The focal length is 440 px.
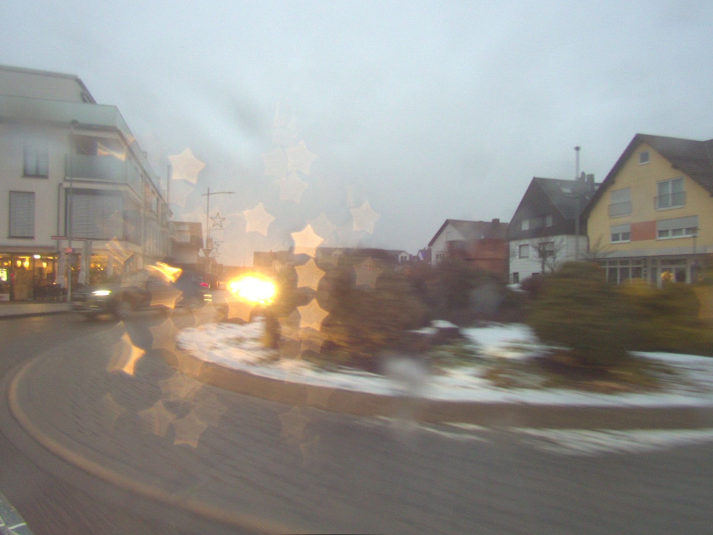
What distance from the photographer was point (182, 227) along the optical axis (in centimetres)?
7223

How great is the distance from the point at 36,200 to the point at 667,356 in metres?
27.5

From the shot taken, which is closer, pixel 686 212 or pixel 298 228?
pixel 298 228

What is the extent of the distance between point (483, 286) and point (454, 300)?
2.44 ft

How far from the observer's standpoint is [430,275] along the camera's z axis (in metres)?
8.99

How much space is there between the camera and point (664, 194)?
112 feet

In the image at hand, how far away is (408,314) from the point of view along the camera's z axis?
6.80 m

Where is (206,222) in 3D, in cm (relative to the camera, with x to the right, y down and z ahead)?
(-1226, -356, 3561)

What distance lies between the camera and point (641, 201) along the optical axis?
35.4m

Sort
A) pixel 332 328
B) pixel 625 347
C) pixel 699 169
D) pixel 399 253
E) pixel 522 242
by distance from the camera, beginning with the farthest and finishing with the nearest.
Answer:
pixel 522 242 → pixel 699 169 → pixel 399 253 → pixel 332 328 → pixel 625 347

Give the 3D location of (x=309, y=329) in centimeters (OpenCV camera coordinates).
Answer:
(-68, 86, 635)

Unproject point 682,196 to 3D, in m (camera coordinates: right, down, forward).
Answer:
(23.11, -4.91, 32.87)

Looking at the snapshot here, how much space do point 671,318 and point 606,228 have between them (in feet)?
120

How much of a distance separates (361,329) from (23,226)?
24.3m

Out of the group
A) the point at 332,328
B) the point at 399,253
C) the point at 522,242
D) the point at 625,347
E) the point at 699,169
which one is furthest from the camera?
the point at 522,242

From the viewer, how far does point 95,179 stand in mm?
23742

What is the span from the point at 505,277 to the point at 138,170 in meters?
29.5

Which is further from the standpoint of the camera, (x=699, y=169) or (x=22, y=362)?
(x=699, y=169)

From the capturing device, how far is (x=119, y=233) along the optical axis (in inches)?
946

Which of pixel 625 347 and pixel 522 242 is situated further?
pixel 522 242

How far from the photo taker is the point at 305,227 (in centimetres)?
653

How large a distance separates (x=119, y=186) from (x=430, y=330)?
72.9 ft

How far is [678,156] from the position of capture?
33416 millimetres
